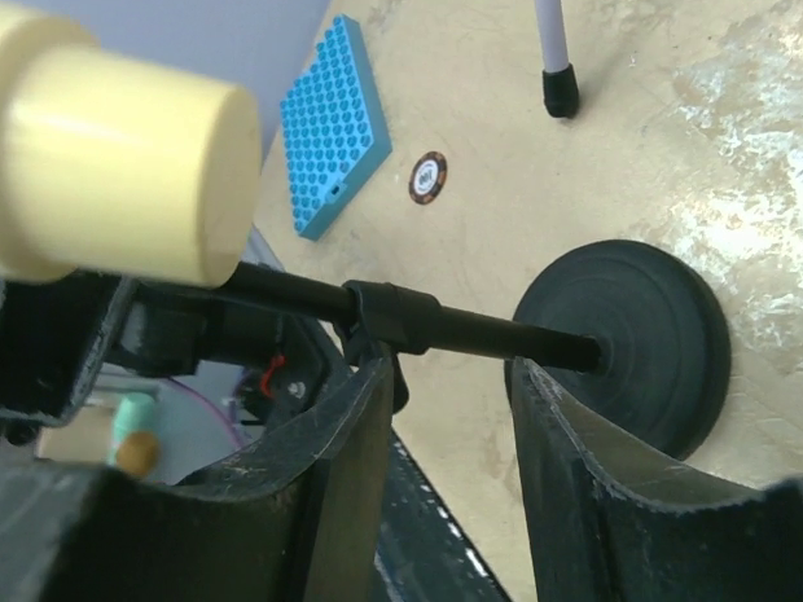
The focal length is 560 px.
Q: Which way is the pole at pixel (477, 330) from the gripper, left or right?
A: right
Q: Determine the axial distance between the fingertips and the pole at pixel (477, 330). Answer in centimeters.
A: 4.6
